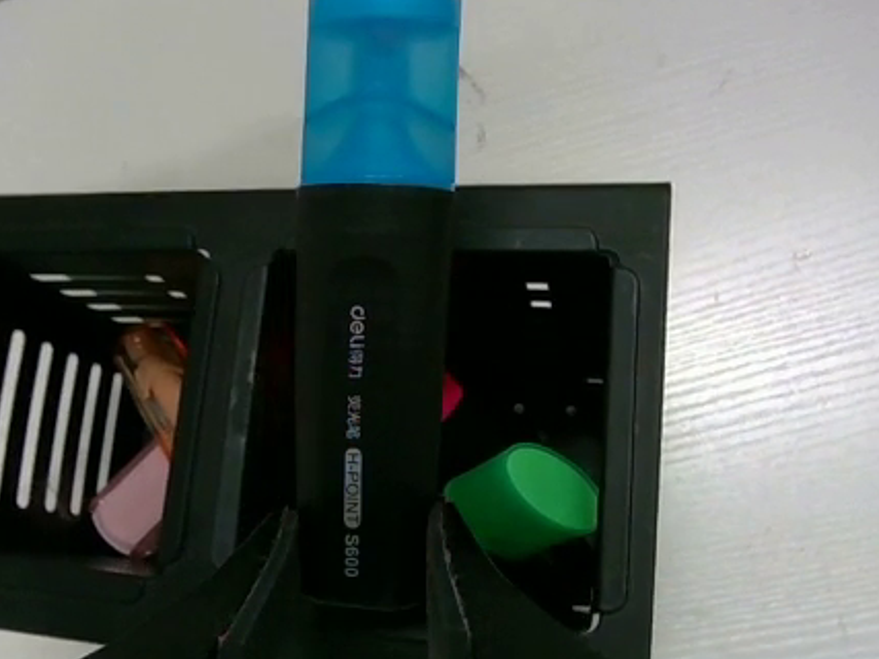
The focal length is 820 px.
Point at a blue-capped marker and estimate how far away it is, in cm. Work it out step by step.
Pixel: (381, 38)
Opposite edges: (297, 290), (445, 298)
Apparent size = sqrt((445 - 297)**2 + (298 - 290)**2) = 148 px
Actual size ~ 2.5 cm
Depth = focal length * actual size / apparent size = 820 * 2.5 / 148 = 13.9 cm
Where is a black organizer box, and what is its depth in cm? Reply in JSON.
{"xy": [25, 285], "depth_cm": 22.4}
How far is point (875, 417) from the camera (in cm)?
26.9
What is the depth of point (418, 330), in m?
0.135
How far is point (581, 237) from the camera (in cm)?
17.0
